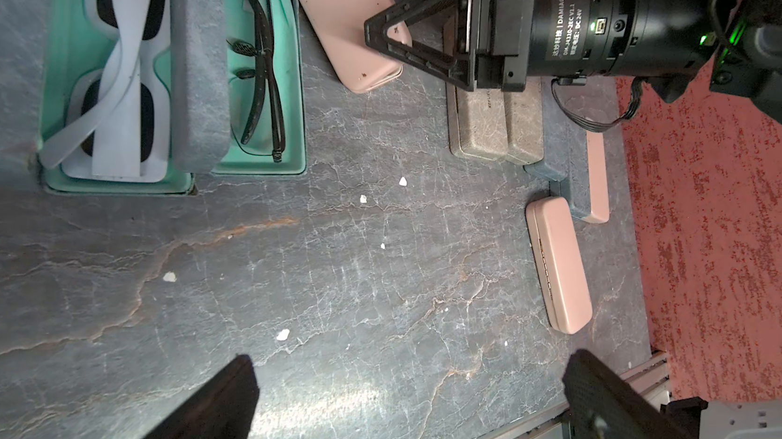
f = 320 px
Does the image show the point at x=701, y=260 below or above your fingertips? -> above
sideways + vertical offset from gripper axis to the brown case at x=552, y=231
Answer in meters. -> 0.182 right; 0.142 down
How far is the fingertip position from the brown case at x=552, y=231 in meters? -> 0.362
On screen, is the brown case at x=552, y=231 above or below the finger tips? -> above
